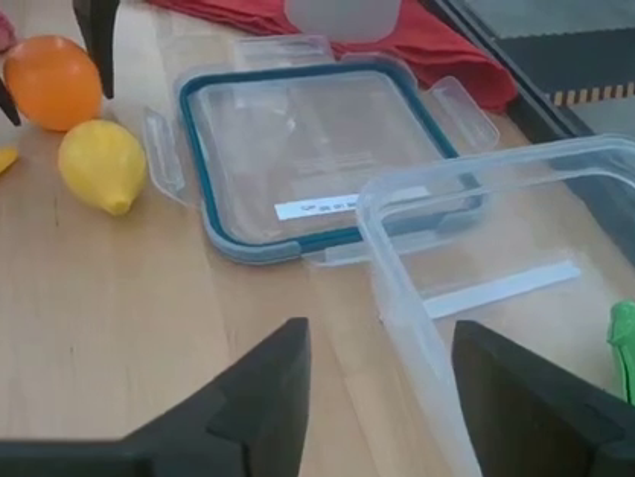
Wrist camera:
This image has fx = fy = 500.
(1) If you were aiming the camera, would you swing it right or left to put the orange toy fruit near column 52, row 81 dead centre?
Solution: left
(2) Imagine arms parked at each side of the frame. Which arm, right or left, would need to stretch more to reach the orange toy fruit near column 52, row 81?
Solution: right
